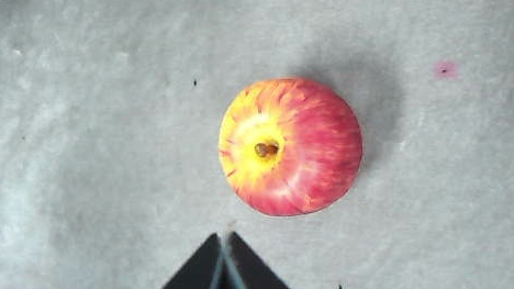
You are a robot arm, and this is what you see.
how far till the fingertips are even with the apple at (289, 146)
Use cm. A rough figure will do.
11 centimetres

Sideways move to line up with the apple at (289, 146), please. Use cm. A rough figure will do.
Right 3 centimetres

